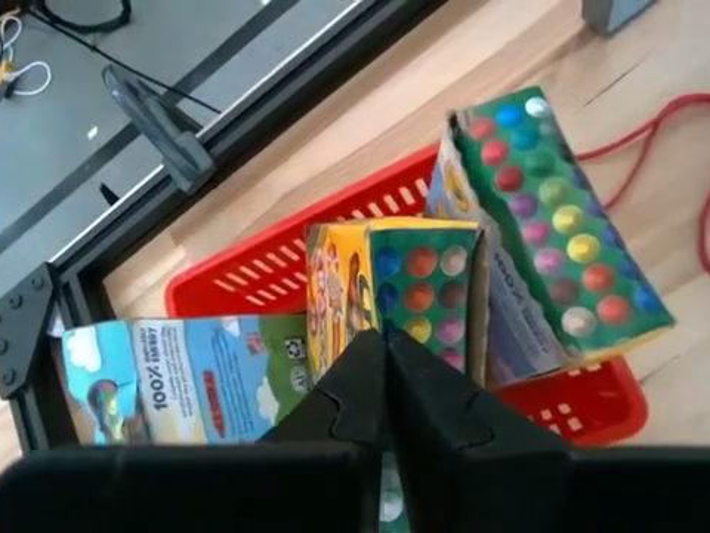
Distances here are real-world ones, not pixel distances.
**Question:** What is the distance between the point at x=68, y=422 and the point at x=198, y=110, measured point to point?
**Answer:** 126.6 cm.

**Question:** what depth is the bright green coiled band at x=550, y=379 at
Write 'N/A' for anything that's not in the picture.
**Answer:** N/A

**Question:** How far are the point at x=553, y=54 and the point at x=299, y=259 from each other?
**Answer:** 15.8 cm.

